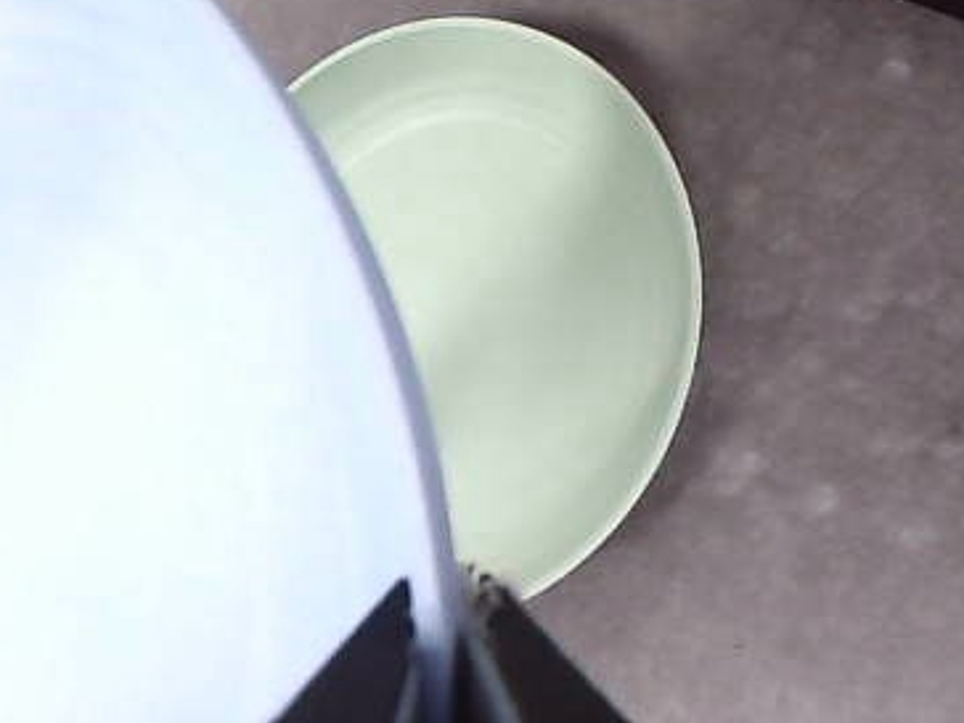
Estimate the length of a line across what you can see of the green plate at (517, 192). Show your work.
Actual span ≈ 17.4 cm
Edges: (445, 20), (622, 514)
Apparent span = sqrt((622 - 445)^2 + (514 - 20)^2) = 525 px
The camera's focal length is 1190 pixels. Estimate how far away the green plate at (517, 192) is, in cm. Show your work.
Distance = focal length * actual span / apparent span = 1190 * 17.4 / 525 = 39.4 cm
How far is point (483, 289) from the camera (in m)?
0.41
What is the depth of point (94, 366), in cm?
18.2
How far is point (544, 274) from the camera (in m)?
0.40
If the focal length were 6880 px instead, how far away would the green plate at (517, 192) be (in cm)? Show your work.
Distance = focal length * actual span / apparent span = 6880 * 17.4 / 525 = 228.0 cm
